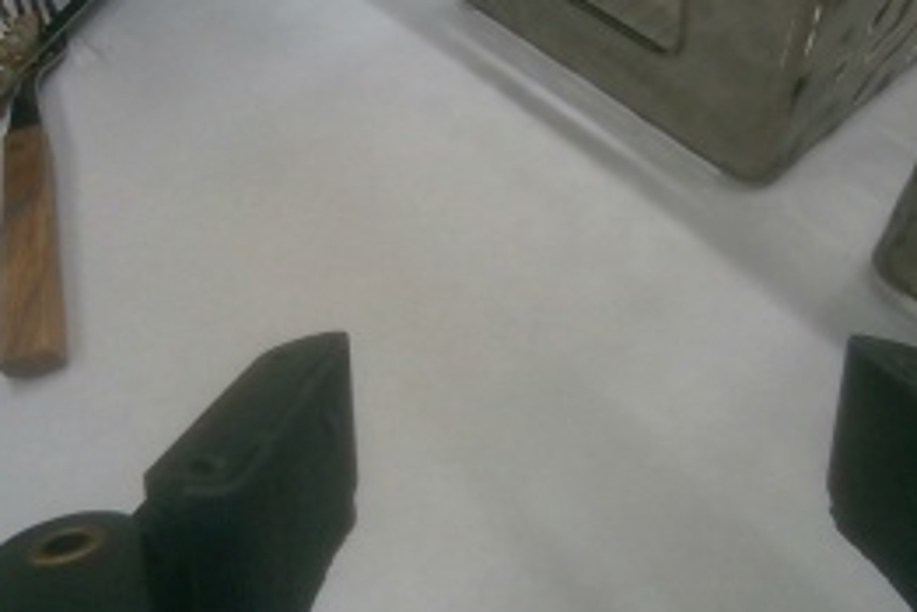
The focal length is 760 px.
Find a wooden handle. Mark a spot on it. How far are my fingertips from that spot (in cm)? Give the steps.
Where the fingertips would meet: pixel (584, 373), depth ≈ 11.2 cm
Wooden handle: pixel (33, 309), depth ≈ 21.9 cm
Ahead = object depth - fingertip depth = 21.9 - 11.2 = 10.7 cm
Right of the fingertips ≈ -15.1 cm
Down from the fingertips ≈ -1.2 cm
Straight-line distance = √(ahead² + right² + down²) = √(10.7² + (-15.1)² + (-1.2)²) = 18.5 cm
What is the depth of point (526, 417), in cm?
19.8
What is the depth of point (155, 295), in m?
0.230
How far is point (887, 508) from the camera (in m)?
0.089
